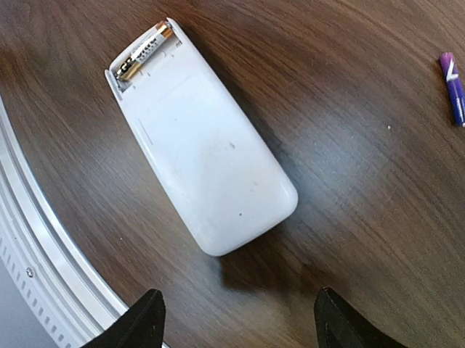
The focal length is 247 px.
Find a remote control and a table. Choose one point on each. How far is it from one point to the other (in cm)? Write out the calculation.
Remote control: at (204, 152), depth ≈ 11.3 cm
Table: at (363, 218), depth ≈ 11.6 cm
Difference in the image plane ≈ 8.8 cm
Depth difference = 11.6 - 11.3 = 0.3 cm
Straight-line distance = √(difference in the image plane² + depth difference²) = √(8.8² + 0.3²) = 8.8 cm
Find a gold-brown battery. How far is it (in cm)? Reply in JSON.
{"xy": [143, 53], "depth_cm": 12.4}
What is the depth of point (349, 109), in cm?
11.8
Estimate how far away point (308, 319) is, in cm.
12.0
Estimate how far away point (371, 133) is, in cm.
11.5
